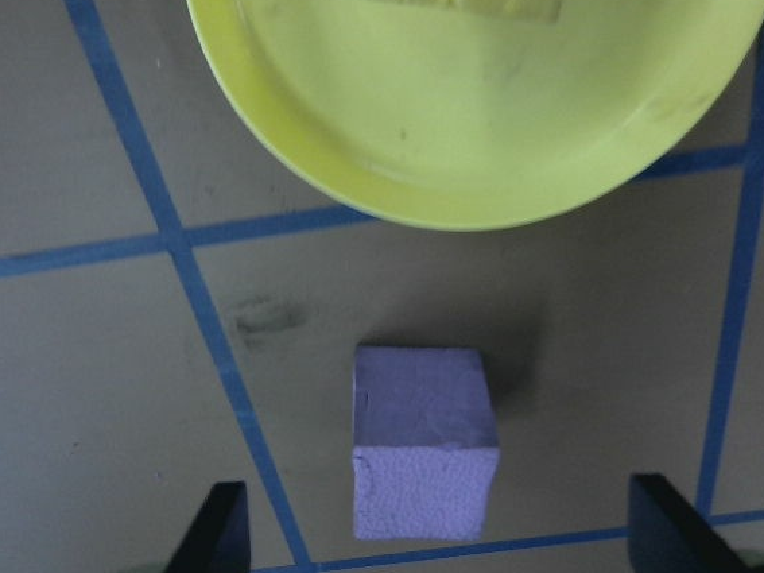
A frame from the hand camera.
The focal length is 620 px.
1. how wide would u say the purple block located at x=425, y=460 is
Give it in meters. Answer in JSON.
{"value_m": 0.056}
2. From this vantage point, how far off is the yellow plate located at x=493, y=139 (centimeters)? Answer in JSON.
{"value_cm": 23.6}
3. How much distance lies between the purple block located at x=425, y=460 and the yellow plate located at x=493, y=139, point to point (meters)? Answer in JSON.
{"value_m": 0.126}
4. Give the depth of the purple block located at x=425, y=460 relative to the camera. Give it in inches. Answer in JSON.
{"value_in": 9.5}
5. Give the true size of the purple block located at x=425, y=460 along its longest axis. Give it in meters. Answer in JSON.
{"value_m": 0.082}
